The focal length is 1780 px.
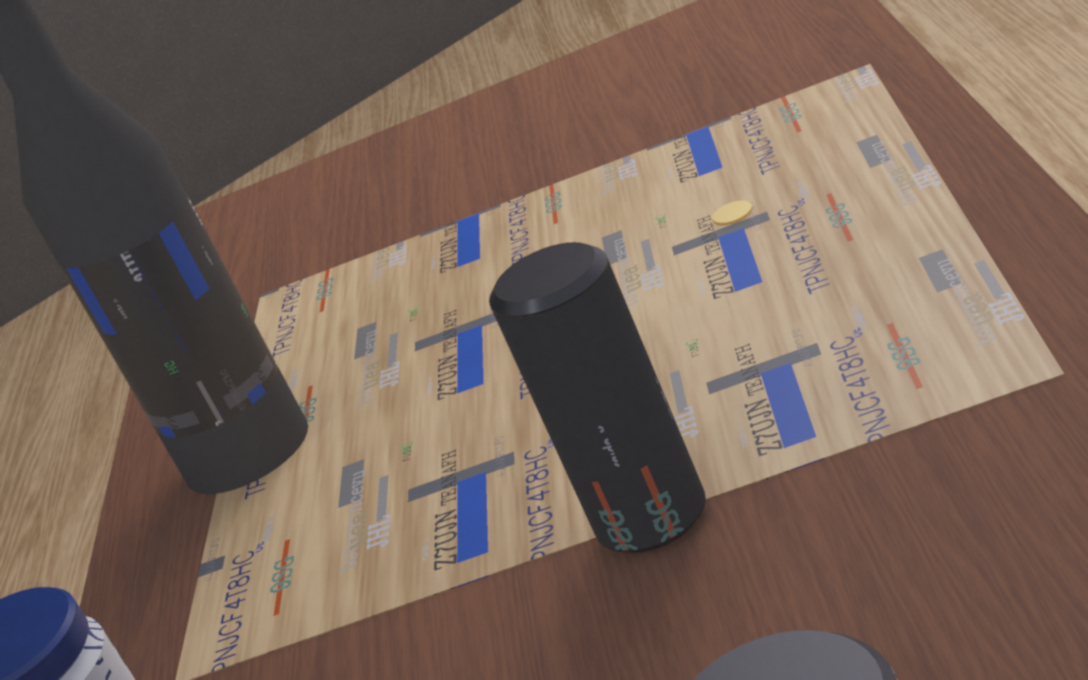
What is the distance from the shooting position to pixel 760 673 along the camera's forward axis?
0.631 metres

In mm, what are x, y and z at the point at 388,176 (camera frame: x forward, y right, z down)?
(1298, -114, -120)

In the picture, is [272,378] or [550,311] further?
[272,378]

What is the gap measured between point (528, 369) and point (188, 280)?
262 mm

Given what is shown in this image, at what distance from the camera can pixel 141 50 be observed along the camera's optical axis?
3227 millimetres

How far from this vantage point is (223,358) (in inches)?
37.22

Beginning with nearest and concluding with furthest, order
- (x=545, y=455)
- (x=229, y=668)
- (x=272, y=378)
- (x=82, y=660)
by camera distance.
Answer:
(x=82, y=660), (x=229, y=668), (x=545, y=455), (x=272, y=378)

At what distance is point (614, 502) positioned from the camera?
0.763 metres

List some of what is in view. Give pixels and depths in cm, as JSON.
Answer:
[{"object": "coin", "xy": [732, 212], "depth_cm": 102.6}]

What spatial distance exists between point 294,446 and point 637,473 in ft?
0.950

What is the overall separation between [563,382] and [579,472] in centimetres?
4.8

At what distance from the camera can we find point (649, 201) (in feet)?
3.566

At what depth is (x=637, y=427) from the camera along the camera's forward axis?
2.455ft

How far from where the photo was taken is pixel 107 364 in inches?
112.11

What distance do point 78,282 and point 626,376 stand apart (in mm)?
333

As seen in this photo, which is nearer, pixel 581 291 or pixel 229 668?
pixel 581 291

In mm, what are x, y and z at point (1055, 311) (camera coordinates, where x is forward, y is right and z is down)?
(819, 236, -13)

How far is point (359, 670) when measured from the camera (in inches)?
30.98
